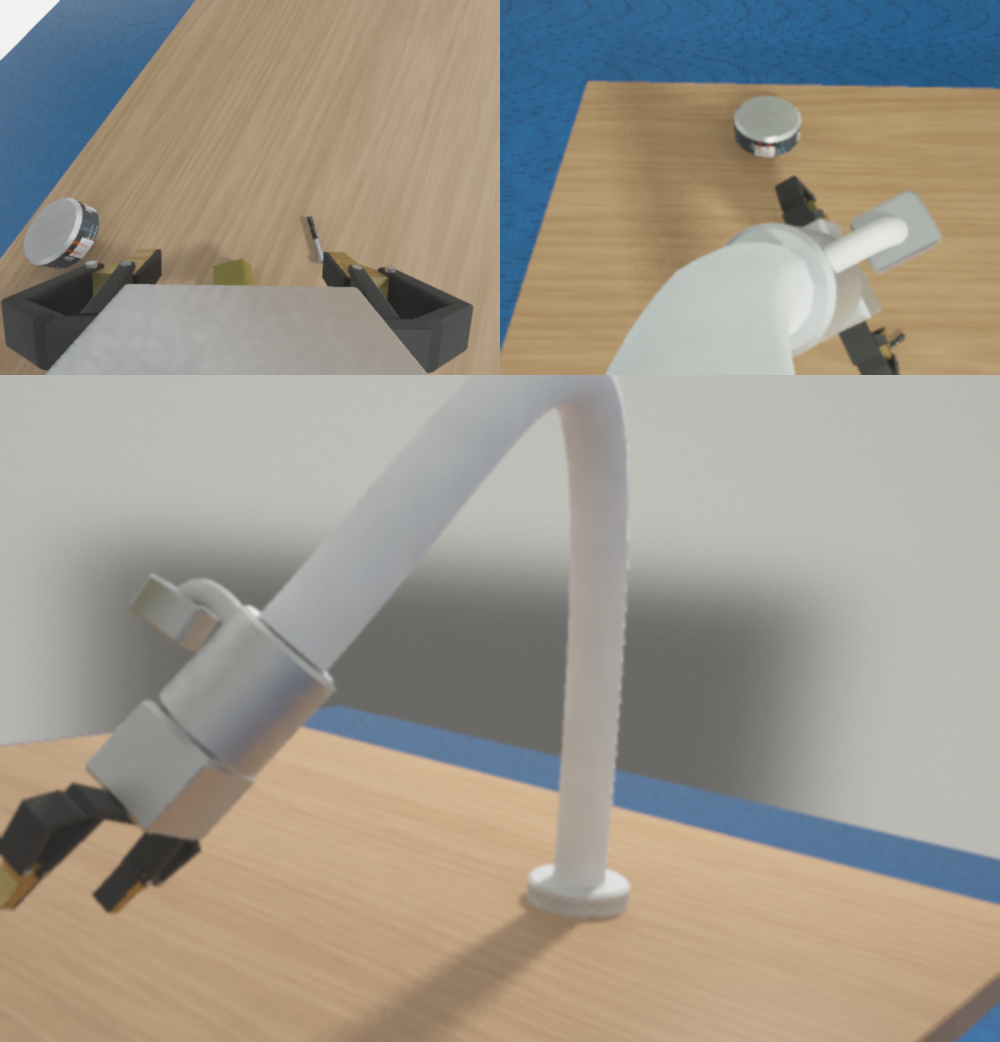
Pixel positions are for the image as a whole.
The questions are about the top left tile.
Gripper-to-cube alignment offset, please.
9 mm left and 45 mm down.
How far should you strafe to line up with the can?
213 mm left.
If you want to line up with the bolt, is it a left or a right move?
Right.
